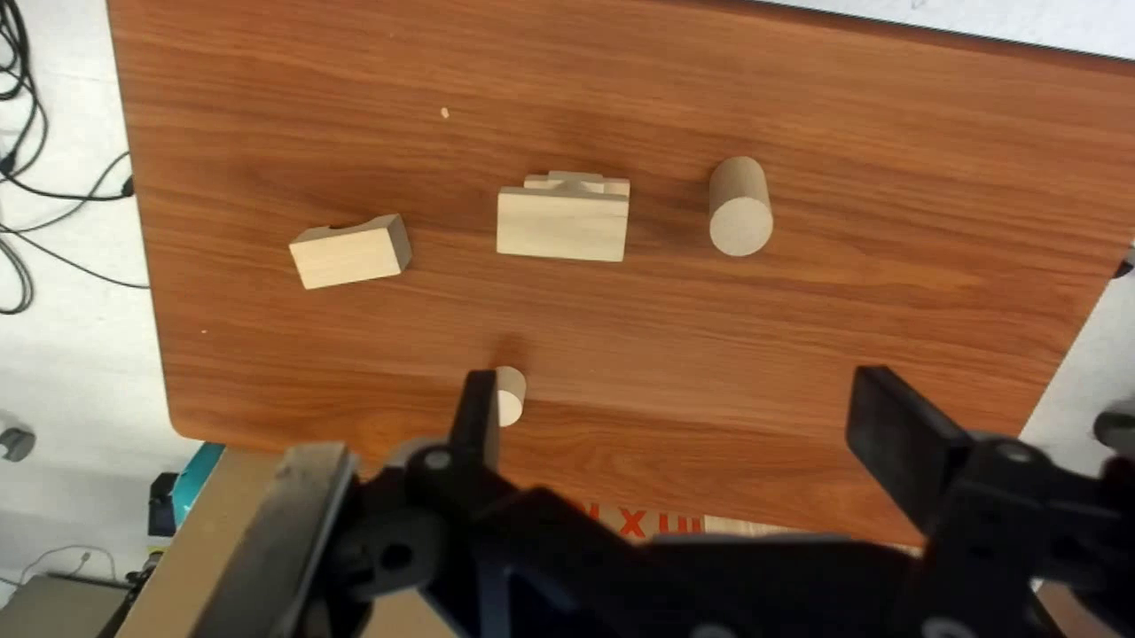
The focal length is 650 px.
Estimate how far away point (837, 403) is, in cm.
44.5
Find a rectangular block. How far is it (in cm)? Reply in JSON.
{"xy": [356, 253], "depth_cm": 38.4}
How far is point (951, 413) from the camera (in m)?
0.44
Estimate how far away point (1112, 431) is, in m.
1.43
